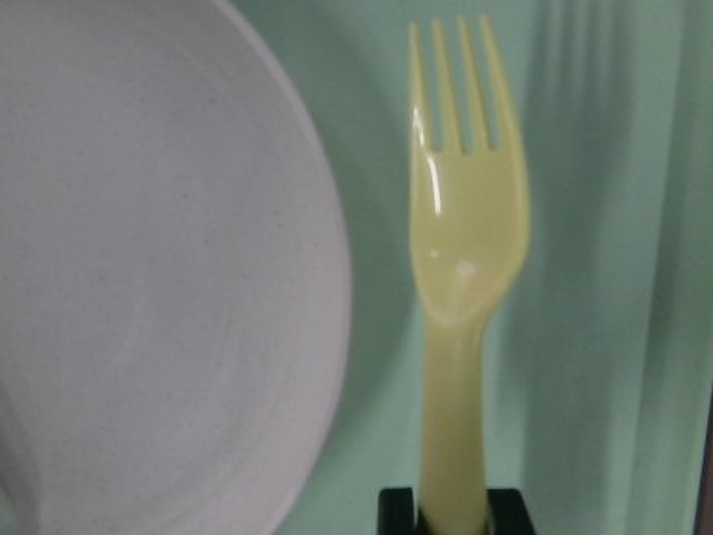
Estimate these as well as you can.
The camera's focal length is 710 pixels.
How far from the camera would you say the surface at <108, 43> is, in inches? 8in
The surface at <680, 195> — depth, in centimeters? 19cm
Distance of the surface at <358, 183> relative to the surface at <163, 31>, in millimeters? 64mm
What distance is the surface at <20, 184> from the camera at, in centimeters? 21cm
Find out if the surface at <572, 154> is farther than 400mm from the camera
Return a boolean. false
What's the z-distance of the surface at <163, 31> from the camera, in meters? 0.19m
